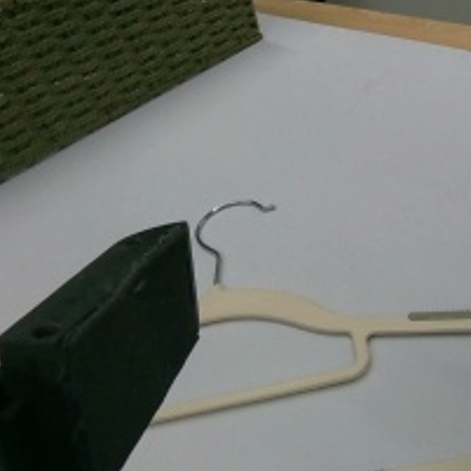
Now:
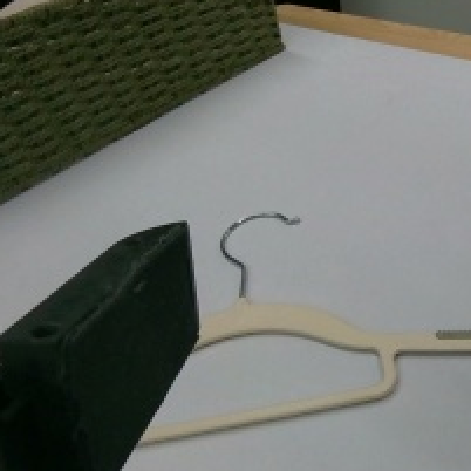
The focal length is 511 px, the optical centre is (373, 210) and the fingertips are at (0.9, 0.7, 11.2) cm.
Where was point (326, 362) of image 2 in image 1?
[300, 345]
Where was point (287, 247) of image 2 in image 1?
[263, 234]
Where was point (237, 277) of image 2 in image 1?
[211, 264]
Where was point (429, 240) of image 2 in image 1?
[406, 224]
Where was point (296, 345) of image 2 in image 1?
[269, 330]
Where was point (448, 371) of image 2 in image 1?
[421, 352]
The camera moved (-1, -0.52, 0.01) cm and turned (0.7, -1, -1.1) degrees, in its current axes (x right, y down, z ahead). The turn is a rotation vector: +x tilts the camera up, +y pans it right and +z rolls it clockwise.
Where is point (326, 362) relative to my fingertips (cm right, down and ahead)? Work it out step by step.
Match in image 1: (300, 345)
Lens distortion: small
Corrected for the turn = (300, 345) rotated by (-0.7, 1, 1.1) degrees = (306, 350)
Shift in x = 306 − 326 = -20 px
Pixels from centre = 306 − 373 = -67 px
Depth = (focal length × move right − pixels from centre × move ahead) / shift = (511 × (-1) − (-67) × 0.01) / (-20) = (-511 − (-0.67)) / (-20) = -510.33 / (-20) = 25.5 cm
Right of the camera = (x − centre x) × depth / focal length = (326 − 373) × 25.5 / 511 = -2.3 cm
Down from the camera = (y − centre y) × depth / focal length = (362 − 210) × 25.5 / 511 = 7.6 cm
Offset = (right, down, depth) − fingertips = (-2.3, 7.6, 25.5) − (0.9, 0.7, 11.2) = (-3.2, 6.9, 14.3) cm
If I closed now, would that point be between the fingertips? no
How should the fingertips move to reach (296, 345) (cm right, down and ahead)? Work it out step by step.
Match in image 1: (269, 330)
Lens distortion: small
Corrected for the turn = (269, 330) rotated by (-0.7, 1, 1.1) degrees = (276, 334)
Shift in x = 276 − 296 = -20 px
Pixels from centre = 276 − 373 = -97 px
Depth = (focal length × move right − pixels from centre × move ahead) / shift = (511 × (-1) − (-97) × 0.01) / (-20) = (-511 − (-0.97)) / (-20) = -510.03 / (-20) = 25.5 cm
Right of the camera = (x − centre x) × depth / focal length = (296 − 373) × 25.5 / 511 = -3.8 cm
Down from the camera = (y − centre y) × depth / focal length = (345 − 210) × 25.5 / 511 = 6.7 cm
Offset = (right, down, depth) − fingertips = (-3.8, 6.7, 25.5) − (0.9, 0.7, 11.2) = (-4.7, 6.0, 14.3) cm
If I closed now, would that point be between the fingertips? no
